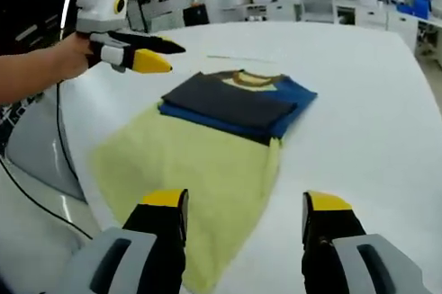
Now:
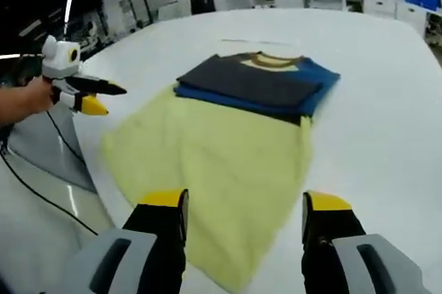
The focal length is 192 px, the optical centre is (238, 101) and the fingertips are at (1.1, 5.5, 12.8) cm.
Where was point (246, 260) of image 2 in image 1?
[211, 268]
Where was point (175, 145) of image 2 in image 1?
[156, 162]
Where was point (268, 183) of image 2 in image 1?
[235, 201]
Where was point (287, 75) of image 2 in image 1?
[264, 95]
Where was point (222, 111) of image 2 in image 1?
[200, 130]
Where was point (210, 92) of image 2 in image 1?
[190, 111]
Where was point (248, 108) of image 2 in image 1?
[222, 128]
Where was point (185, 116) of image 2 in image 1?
[167, 134]
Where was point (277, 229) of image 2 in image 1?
[240, 242]
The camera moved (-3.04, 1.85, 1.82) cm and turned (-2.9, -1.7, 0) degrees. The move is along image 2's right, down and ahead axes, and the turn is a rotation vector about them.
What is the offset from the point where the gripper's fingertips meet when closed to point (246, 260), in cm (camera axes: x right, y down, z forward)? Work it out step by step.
Match in image 1: (211, 268)
Lens distortion: too large to triangulate
Depth ≈ 12.8 cm
Right of the camera ≈ 0.8 cm
Down from the camera ≈ 14.3 cm
From the fingertips = (right, down, depth) − fingertips = (0.8, 14.3, 12.8) − (1.1, 5.5, 12.8) = (-0.3, 8.8, 0.0) cm
Between the fingers? no
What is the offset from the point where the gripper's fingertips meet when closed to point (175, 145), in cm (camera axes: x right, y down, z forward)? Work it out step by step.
Match in image 1: (156, 162)
Lens distortion: too large to triangulate
Depth ≈ 26.8 cm
Right of the camera ≈ -9.3 cm
Down from the camera ≈ 6.5 cm
From the fingertips = (right, down, depth) − fingertips = (-9.3, 6.5, 26.8) − (1.1, 5.5, 12.8) = (-10.4, 1.0, 14.0) cm
Between the fingers? no
